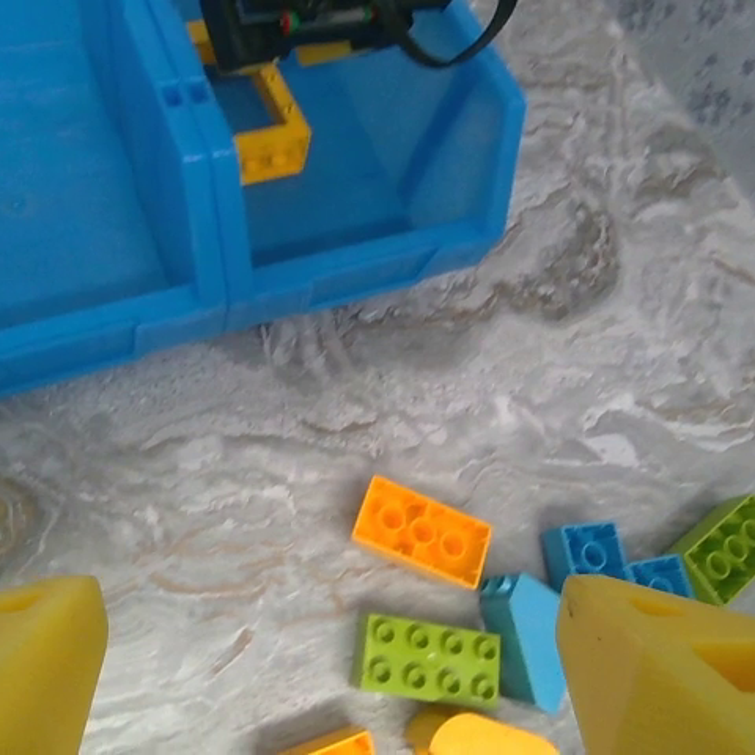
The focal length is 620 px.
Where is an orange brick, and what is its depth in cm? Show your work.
Location: (423, 530)
Edge pixels: (360, 506), (484, 560)
Size in the image = √((484 - 360)² + (560 - 506)²) = 135 px
Physical size ≈ 6.4 cm
Depth = focal length × physical size / size in the image = 620 × 6.4 / 135 = 29.4 cm
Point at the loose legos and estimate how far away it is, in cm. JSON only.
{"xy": [428, 658], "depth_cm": 27.3}
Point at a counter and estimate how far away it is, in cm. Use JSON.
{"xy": [629, 362], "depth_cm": 38.1}
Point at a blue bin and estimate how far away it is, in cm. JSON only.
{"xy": [331, 268], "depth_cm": 29.2}
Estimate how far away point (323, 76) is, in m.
0.41
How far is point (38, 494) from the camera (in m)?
0.28
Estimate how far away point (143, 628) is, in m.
0.27
